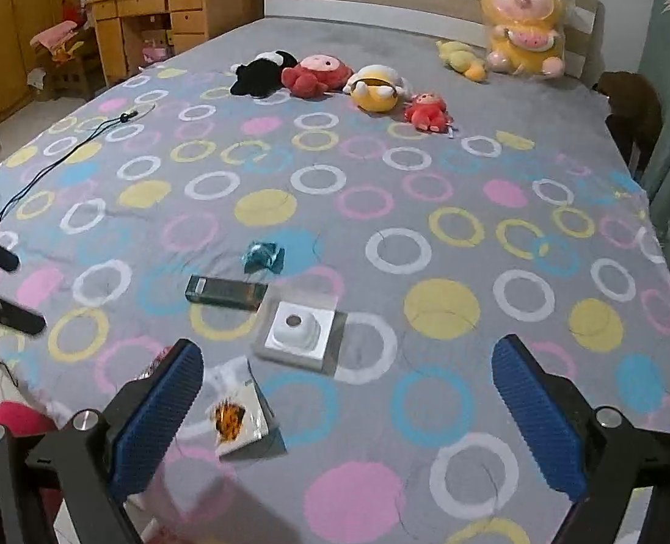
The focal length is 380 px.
Query: Estimate, in the real 3D scene, the distance from the spot at (400, 239) to the spot at (466, 461). I need it in inches.
Result: 14.6
Query: So how much further back is the spot at (447, 28) than the spot at (466, 461), then (inches)?
Result: 43.8
Query: Out of the spot at (141, 15) and the spot at (400, 239), which is closer in?
Result: spot at (400, 239)
